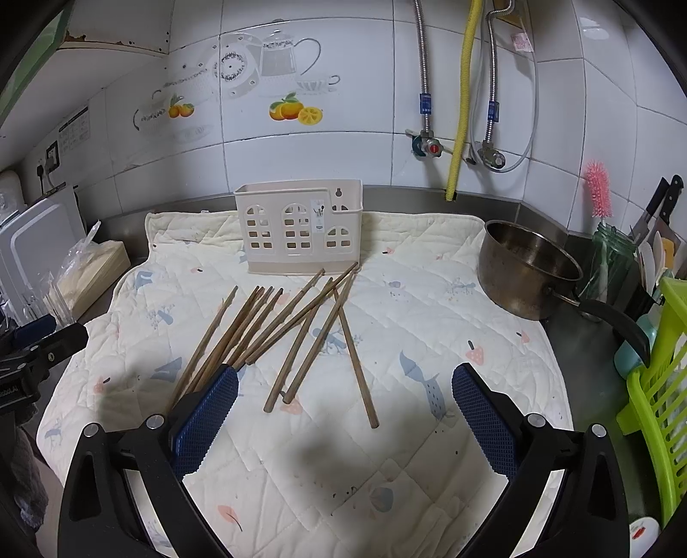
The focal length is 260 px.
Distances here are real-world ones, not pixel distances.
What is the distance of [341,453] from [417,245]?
1.337ft

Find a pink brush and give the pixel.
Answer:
[598, 189]

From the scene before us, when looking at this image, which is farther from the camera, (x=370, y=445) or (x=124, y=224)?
(x=124, y=224)

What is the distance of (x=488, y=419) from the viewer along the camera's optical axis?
0.238 ft

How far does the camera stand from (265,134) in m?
0.425

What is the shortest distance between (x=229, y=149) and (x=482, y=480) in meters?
0.626

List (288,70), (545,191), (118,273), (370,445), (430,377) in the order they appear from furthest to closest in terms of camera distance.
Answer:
(118,273) → (545,191) → (288,70) → (430,377) → (370,445)

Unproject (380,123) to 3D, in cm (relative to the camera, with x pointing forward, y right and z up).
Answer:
(41.8, 7.1, 31.5)

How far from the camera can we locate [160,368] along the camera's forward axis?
10.28 inches

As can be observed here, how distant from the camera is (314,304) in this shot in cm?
35.6

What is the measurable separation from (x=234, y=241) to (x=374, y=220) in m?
0.280

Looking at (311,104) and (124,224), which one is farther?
(124,224)

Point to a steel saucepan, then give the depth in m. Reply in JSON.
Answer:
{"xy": [530, 268], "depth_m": 0.284}

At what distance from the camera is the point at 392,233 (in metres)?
0.499

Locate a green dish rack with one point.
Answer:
(657, 386)

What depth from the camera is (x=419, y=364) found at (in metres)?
0.277

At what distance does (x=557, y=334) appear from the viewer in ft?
0.994

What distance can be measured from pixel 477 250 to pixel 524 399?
34.7 centimetres

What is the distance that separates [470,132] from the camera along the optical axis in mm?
393

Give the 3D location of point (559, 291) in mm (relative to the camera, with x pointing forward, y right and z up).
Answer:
(280, 306, 1)
